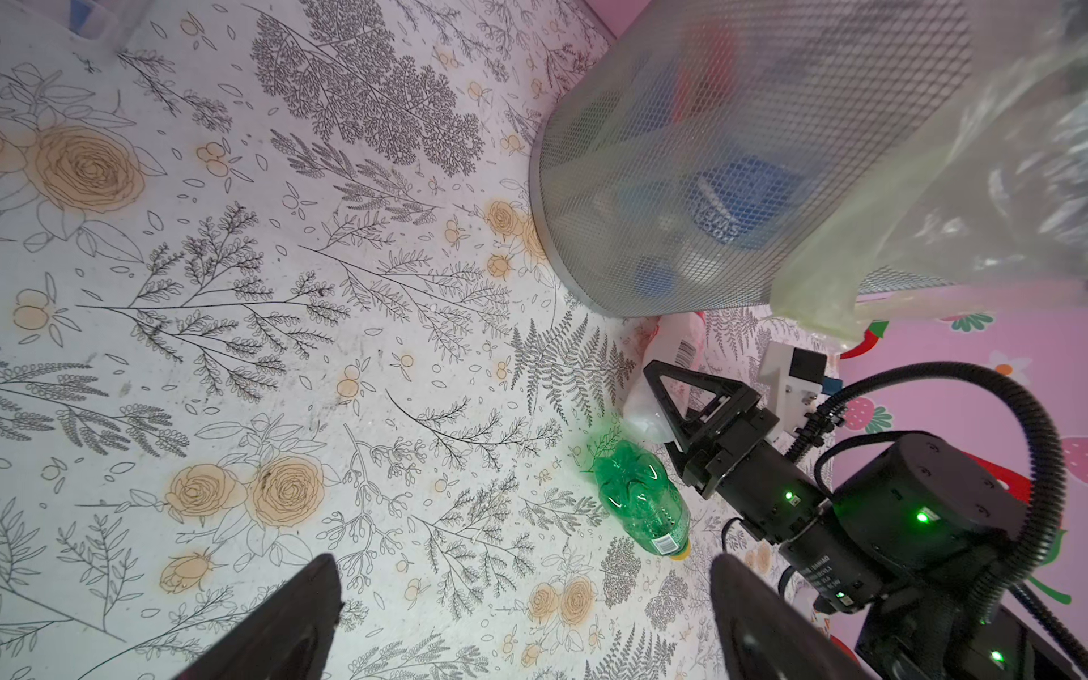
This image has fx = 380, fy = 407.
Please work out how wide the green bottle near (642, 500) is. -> 55 millimetres
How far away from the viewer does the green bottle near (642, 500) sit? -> 313 millimetres
